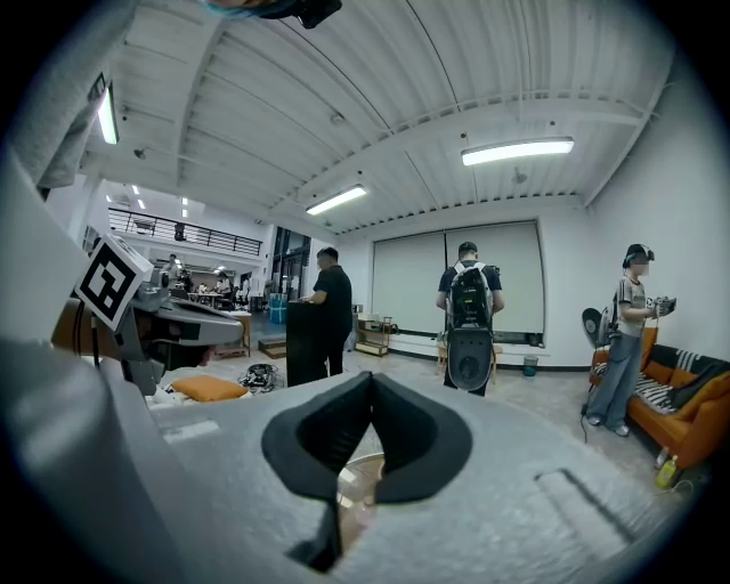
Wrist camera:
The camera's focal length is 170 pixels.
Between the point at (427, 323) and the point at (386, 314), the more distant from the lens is the point at (386, 314).
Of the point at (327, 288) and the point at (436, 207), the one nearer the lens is the point at (327, 288).
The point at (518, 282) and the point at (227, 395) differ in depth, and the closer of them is the point at (227, 395).
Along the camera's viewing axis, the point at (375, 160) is 1.9 m out.
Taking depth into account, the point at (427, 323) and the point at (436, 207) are 2.5 m apart.
